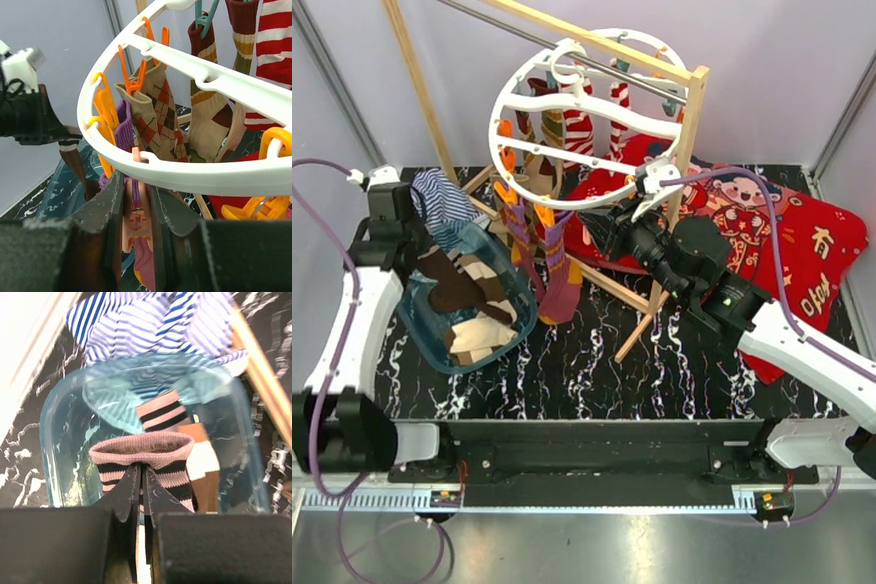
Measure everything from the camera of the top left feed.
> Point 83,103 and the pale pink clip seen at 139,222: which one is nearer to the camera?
The pale pink clip seen at 139,222.
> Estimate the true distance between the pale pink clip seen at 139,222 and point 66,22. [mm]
690 mm.
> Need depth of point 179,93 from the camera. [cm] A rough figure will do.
81 cm.
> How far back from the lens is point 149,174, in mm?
116 mm.
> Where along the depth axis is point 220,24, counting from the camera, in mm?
557 mm.
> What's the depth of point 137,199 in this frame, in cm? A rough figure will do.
13 cm.
